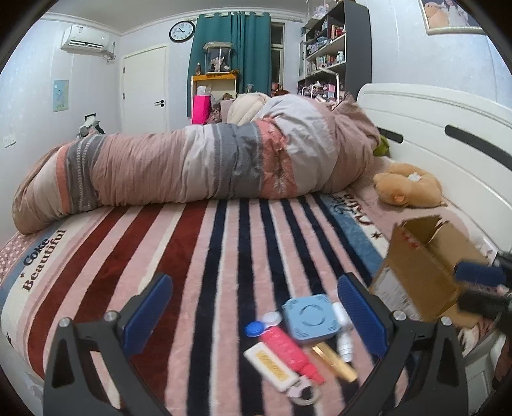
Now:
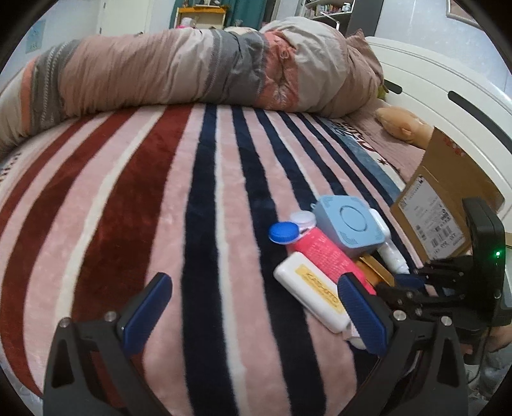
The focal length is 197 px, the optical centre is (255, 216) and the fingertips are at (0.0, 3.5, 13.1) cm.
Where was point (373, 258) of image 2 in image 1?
[324, 344]
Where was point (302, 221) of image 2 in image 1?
[269, 321]
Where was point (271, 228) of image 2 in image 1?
[247, 326]
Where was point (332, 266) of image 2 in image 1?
[281, 352]
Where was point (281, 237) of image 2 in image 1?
[251, 332]
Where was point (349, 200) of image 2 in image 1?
[313, 299]
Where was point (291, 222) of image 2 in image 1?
[261, 322]
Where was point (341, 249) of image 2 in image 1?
[293, 340]
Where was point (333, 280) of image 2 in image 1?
[282, 360]
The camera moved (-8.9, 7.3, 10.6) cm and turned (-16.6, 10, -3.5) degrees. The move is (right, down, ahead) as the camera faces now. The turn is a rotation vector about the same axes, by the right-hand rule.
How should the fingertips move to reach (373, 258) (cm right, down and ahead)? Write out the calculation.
In image 1: (324, 344)
Lens distortion: significant, but it mostly cancels in the depth
Without the rotation = (324, 344) rotated by (16.6, -10, 3.5) degrees = (276, 273)
Shift in x = 276 - 373 = -97 px
Pixels from centre = 276 - 255 = 21 px
Depth = (focal length * move right - pixels from centre * move ahead) / shift = (197 * (-8.9) - 21 * 10.6) / (-97) = (-1753.3 - 222.6) / (-97) = -1975.9 / (-97) = 20.4 cm
Right of the camera: about 14.4 cm
Down from the camera: about 5.1 cm
Offset = (right, down, depth) - fingertips = (14.4, 5.1, 20.4) - (0.0, 3.5, 13.1) = (14.4, 1.6, 7.3) cm
Between the fingers? no
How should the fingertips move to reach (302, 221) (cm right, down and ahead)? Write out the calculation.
In image 1: (269, 321)
Lens distortion: significant, but it mostly cancels in the depth
Without the rotation = (269, 321) rotated by (16.6, -10, 3.5) degrees = (230, 256)
Shift in x = 230 - 302 = -72 px
Pixels from centre = 230 - 255 = -25 px
Depth = (focal length * move right - pixels from centre * move ahead) / shift = (197 * (-8.9) - (-25) * 10.6) / (-72) = (-1753.3 - (-265)) / (-72) = -1488.3 / (-72) = 20.7 cm
Right of the camera = (x - centre x) * depth / focal length = (302 - 255) * 20.7 / 197 = 4.9 cm
Down from the camera = (y - centre y) * depth / focal length = (221 - 216) * 20.7 / 197 = 0.5 cm
Offset = (right, down, depth) - fingertips = (4.9, 0.5, 20.7) - (0.0, 3.5, 13.1) = (4.9, -3.0, 7.6) cm
Between the fingers? no
